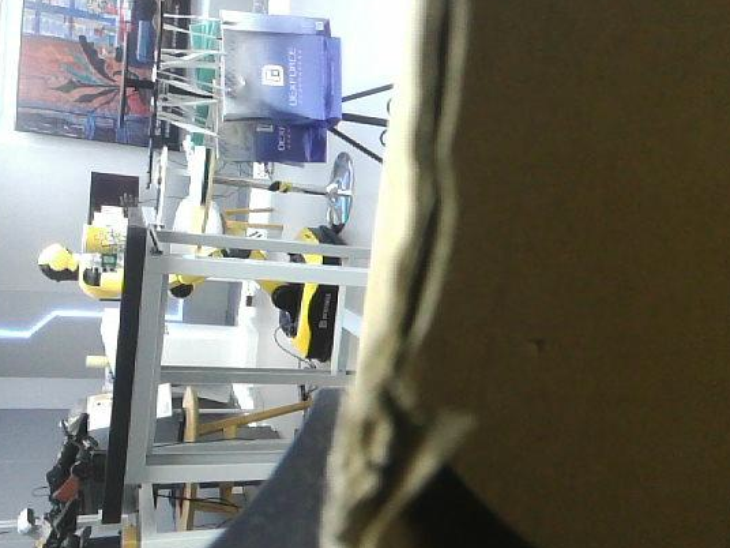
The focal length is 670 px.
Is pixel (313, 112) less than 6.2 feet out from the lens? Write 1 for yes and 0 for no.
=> 0
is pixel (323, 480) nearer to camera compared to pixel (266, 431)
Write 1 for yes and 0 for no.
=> 1
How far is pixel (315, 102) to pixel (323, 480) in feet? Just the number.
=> 8.7
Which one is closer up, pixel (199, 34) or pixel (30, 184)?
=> pixel (199, 34)
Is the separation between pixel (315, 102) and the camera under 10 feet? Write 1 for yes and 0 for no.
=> 1
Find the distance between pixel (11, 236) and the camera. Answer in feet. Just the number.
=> 17.2
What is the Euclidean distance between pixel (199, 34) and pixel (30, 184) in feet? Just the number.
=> 10.4
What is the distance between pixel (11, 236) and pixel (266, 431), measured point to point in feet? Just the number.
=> 8.2
